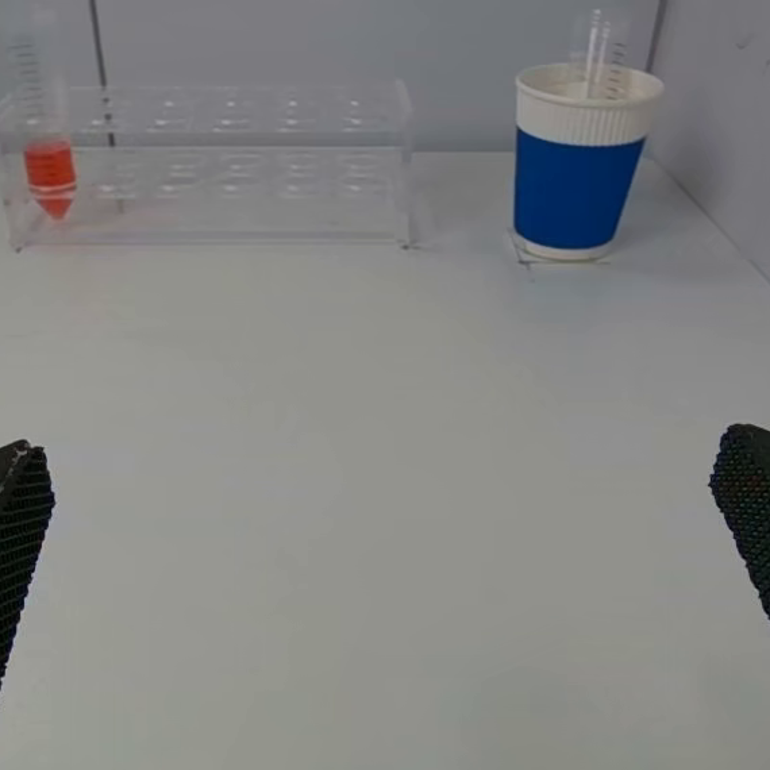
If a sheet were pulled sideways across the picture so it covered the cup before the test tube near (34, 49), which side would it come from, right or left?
right

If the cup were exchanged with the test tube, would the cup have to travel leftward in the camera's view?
yes

